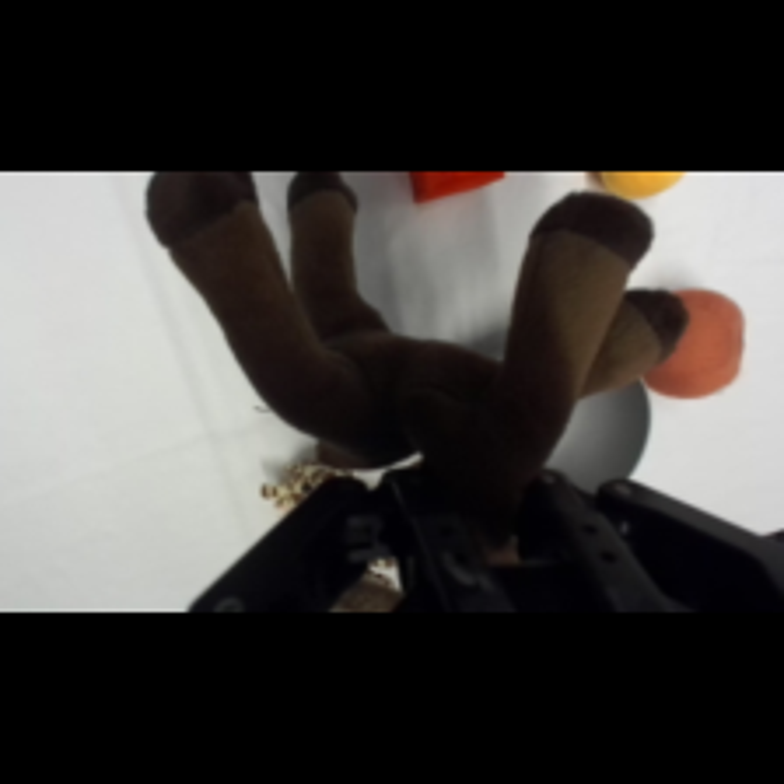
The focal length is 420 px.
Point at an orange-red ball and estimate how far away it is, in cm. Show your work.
Pixel: (708, 358)
Edges: (684, 398), (724, 297)
Size in pixels = sqrt((724 - 684)**2 + (398 - 297)**2) = 109 px
True size ~ 8.5 cm
Distance = focal length * true size / size in pixels = 420 * 8.5 / 109 = 32.8 cm
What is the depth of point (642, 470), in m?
0.45
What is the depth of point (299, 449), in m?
0.40
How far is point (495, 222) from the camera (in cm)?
35.3
